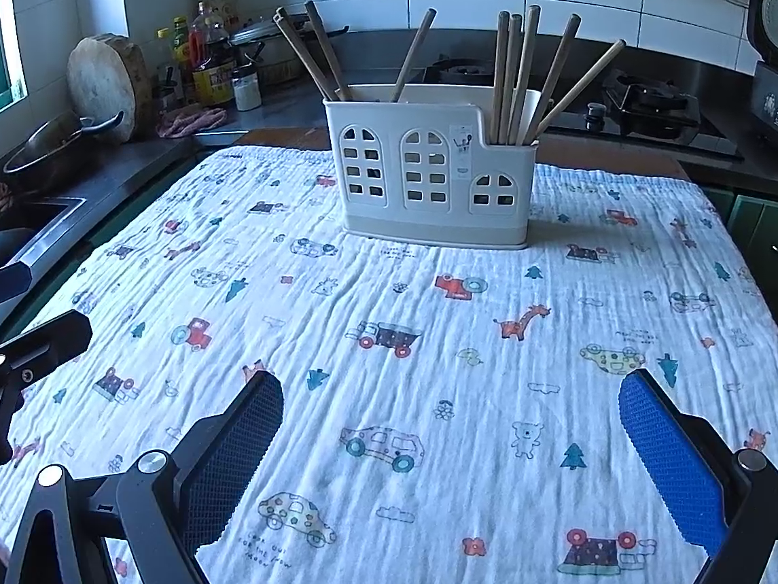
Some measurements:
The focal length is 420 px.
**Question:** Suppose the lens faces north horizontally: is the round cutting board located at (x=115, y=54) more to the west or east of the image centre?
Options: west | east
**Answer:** west

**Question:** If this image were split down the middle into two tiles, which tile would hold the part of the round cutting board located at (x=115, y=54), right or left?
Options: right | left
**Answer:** left

